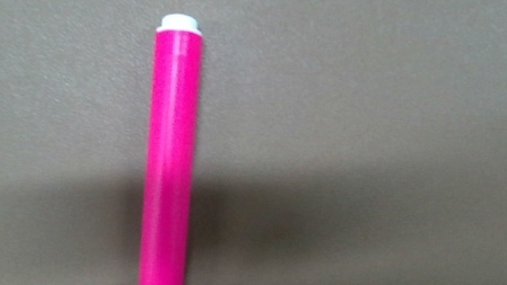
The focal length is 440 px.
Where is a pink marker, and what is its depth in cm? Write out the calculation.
Position in the image: (178, 38)
Edge pixels: (144, 211), (188, 214)
Size in pixels = √((188 − 144)² + (214 − 211)²) = 44 px
Physical size ≈ 1.4 cm
Depth = focal length × physical size / size in pixels = 440 × 1.4 / 44 = 14.0 cm
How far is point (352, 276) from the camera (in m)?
0.153
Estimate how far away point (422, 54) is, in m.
0.148
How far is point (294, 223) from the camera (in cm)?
15.1
